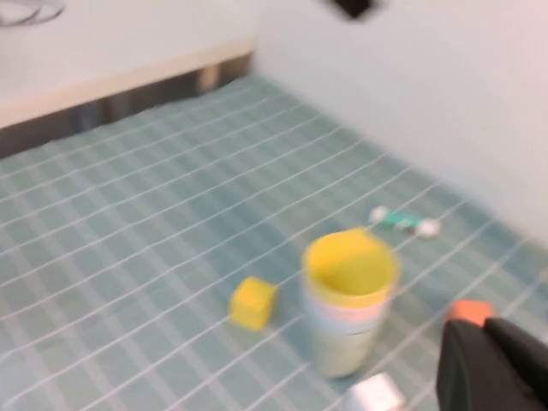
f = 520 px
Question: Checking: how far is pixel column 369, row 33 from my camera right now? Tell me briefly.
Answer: I'd say 0.733 m.

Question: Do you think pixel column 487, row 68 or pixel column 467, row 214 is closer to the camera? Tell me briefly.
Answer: Pixel column 487, row 68 is in front.

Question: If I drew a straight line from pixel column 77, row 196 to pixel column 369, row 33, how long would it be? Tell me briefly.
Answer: Roughly 0.462 m in a straight line.

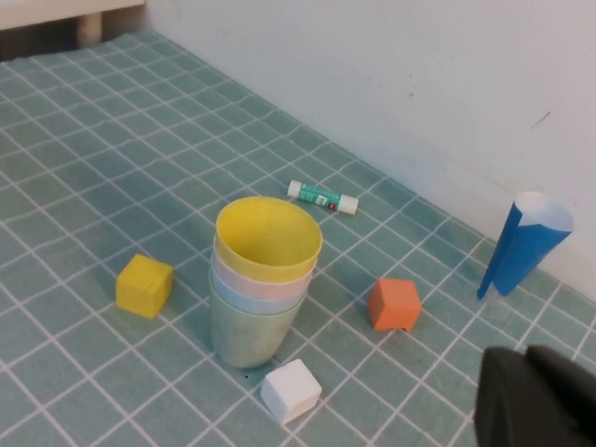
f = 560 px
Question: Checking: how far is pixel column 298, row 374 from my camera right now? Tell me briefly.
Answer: I'd say 0.452 m.

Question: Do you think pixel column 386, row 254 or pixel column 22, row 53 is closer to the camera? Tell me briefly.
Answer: Pixel column 386, row 254 is in front.

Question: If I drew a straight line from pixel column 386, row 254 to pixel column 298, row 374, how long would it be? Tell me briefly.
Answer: Roughly 0.217 m in a straight line.

